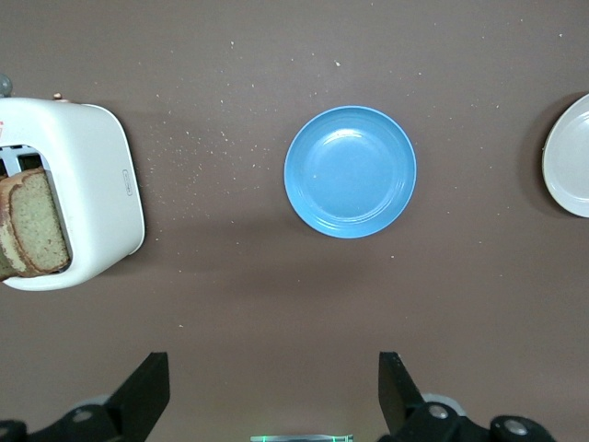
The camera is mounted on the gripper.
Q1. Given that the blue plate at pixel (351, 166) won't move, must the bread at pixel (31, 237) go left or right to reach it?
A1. Right.

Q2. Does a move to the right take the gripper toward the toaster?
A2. No.

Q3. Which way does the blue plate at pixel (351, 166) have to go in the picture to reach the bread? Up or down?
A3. Down.

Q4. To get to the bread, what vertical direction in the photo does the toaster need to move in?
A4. Down.

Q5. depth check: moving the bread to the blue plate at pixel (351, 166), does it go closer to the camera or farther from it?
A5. Farther.

